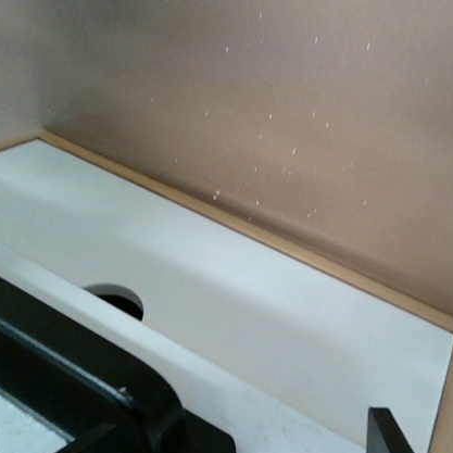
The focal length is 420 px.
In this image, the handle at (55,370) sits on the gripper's left.
